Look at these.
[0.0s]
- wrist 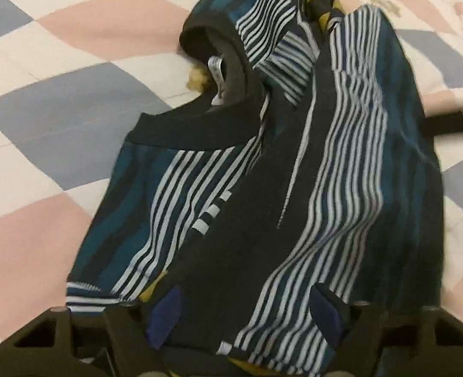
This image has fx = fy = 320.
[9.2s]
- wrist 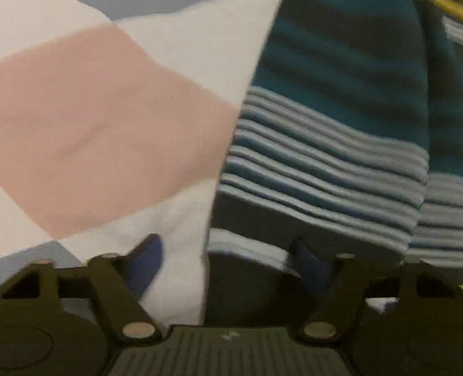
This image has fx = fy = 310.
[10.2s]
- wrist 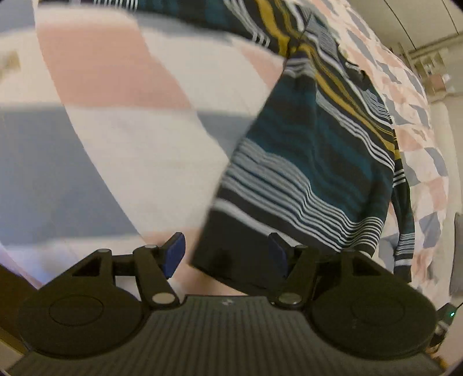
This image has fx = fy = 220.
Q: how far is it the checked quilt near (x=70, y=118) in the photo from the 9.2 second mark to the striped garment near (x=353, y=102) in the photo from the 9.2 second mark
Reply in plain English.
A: I get 6.1 in.
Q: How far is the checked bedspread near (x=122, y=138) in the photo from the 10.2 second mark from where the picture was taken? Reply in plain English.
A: The checked bedspread near (x=122, y=138) in the photo from the 10.2 second mark sits about 6.8 in away.
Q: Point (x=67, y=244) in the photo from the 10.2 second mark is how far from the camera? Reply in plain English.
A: Somewhere near 5.4 in.
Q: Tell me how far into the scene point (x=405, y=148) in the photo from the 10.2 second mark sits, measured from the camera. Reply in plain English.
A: About 21.9 in.
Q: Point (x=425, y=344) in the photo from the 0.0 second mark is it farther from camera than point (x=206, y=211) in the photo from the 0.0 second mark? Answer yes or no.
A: no
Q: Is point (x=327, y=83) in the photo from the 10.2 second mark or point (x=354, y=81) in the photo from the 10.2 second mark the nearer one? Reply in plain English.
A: Point (x=327, y=83) in the photo from the 10.2 second mark is closest.
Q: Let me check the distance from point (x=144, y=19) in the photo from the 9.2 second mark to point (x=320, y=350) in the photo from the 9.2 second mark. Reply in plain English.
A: They're about 6.9 in apart.
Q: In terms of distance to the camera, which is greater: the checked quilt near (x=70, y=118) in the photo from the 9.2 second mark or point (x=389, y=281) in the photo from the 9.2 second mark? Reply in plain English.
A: I'd go with the checked quilt near (x=70, y=118) in the photo from the 9.2 second mark.
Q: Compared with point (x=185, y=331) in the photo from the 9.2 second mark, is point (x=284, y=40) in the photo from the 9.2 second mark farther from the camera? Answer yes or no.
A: yes
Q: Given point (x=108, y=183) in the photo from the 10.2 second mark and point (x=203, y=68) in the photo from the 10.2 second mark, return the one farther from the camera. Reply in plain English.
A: Point (x=203, y=68) in the photo from the 10.2 second mark sits farther back.
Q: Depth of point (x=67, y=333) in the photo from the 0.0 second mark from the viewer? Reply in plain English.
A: Somewhere near 2.9 in.
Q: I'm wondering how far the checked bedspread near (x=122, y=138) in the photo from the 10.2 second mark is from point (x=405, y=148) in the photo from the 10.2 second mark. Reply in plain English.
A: Looks like 32.4 in.
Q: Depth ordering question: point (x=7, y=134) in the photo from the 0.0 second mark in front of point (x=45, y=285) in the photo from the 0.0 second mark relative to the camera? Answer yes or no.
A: no
